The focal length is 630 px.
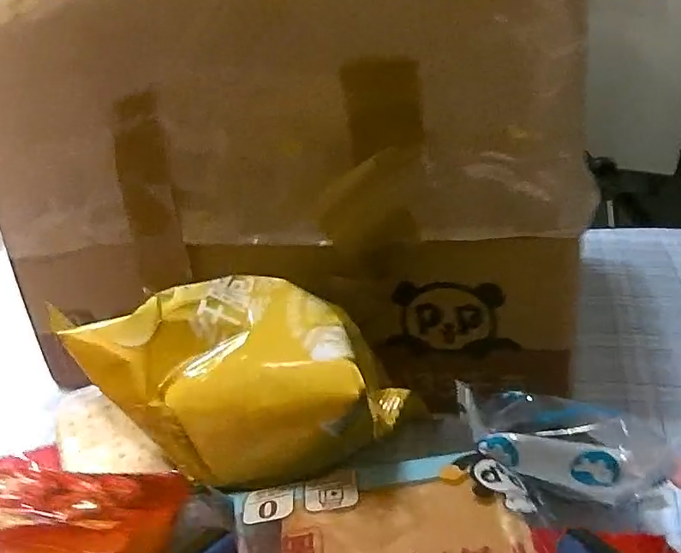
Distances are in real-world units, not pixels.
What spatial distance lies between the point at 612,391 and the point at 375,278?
132 millimetres

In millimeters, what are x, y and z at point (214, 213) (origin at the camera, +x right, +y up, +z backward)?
(-55, 29, -280)

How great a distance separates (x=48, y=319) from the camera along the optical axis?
1.123ft

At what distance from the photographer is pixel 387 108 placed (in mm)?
241

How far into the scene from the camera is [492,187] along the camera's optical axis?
0.799 ft

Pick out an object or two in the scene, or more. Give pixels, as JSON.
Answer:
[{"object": "small clear wrapper", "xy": [570, 456]}]

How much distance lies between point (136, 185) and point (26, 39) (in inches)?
3.75

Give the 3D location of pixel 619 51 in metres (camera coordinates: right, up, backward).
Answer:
(0.579, 0.503, -1.225)

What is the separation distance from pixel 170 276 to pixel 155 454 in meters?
0.089

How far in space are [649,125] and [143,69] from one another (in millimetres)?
1235

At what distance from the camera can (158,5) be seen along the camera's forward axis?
24.4 cm

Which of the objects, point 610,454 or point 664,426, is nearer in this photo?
point 610,454

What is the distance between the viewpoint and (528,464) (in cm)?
20.5

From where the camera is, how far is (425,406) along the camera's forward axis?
0.293 metres

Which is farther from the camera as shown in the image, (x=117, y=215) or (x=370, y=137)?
(x=117, y=215)

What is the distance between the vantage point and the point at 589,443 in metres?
0.204

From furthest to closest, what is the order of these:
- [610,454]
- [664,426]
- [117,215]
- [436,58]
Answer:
1. [117,215]
2. [664,426]
3. [436,58]
4. [610,454]

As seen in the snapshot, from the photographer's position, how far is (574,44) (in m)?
0.215
